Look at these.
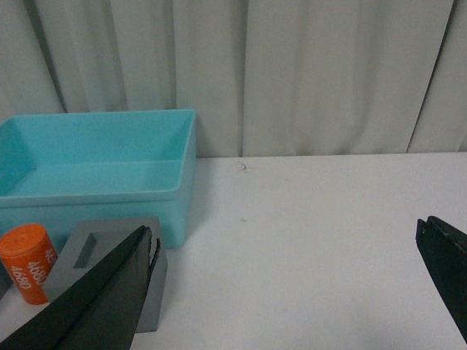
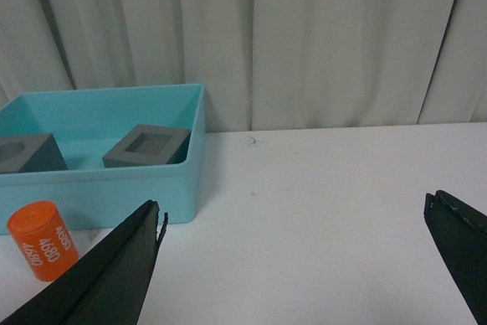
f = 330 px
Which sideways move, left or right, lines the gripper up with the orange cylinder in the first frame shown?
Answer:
left
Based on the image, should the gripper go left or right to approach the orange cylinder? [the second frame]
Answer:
left
